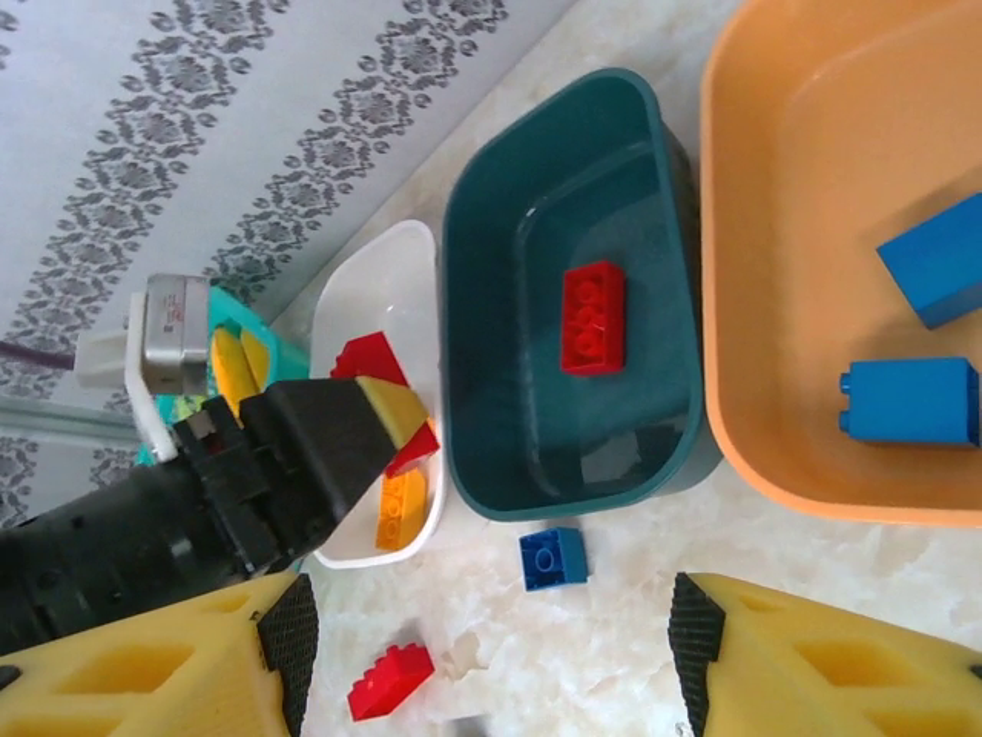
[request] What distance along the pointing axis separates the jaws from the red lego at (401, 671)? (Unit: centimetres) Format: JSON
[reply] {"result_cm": 21.0}
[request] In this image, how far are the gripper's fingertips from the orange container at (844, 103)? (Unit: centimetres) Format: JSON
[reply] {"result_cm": 31.9}
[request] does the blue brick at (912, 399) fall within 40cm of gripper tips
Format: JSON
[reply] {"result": true}
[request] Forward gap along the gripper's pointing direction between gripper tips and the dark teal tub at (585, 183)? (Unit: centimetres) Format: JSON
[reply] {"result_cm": 36.0}
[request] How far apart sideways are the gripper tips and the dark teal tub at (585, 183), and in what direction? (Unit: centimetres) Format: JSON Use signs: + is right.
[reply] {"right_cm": 6.5}
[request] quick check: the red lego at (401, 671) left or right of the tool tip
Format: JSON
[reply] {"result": "left"}
